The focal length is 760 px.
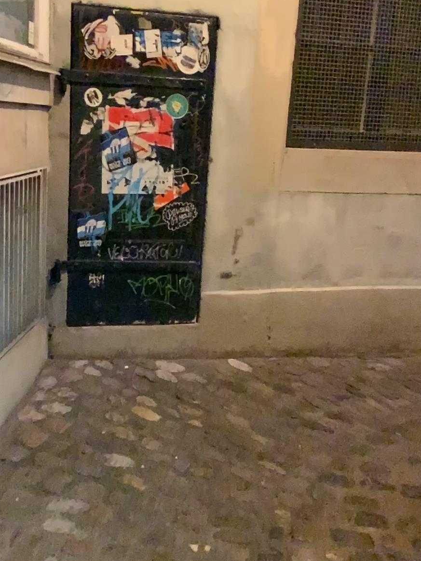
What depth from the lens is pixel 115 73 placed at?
9.75 ft

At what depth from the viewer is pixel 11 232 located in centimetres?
254

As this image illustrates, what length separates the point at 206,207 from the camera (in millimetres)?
3223

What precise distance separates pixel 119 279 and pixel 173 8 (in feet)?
3.62

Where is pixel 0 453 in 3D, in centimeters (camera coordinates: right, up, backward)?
(-66, -54, -236)

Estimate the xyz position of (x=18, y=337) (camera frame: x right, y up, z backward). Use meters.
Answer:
(-0.69, -0.20, -2.72)

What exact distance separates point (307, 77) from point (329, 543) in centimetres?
201

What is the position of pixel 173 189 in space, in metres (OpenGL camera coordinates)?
(-0.15, 0.38, -3.15)

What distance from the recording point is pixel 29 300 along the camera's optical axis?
2836 mm

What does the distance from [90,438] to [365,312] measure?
1580 millimetres

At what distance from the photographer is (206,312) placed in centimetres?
332

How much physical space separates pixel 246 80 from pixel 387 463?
1.61 meters

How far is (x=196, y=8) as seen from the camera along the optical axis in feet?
9.92

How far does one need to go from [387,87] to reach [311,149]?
470mm

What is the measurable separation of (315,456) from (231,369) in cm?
76

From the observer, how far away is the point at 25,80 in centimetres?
256

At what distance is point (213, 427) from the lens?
8.94ft

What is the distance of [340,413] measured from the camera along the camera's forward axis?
2957 mm
